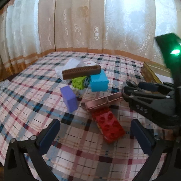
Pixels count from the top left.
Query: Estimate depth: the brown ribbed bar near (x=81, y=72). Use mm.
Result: 201 millimeters.
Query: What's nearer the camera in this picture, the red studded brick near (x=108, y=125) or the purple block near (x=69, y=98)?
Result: The red studded brick.
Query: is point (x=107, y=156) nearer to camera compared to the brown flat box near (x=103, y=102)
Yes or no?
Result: Yes.
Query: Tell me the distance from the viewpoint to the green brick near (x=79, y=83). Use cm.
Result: 20.0 centimeters.
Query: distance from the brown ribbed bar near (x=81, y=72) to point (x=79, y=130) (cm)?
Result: 13.0 centimeters.
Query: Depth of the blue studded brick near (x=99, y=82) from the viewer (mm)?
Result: 197 millimeters.
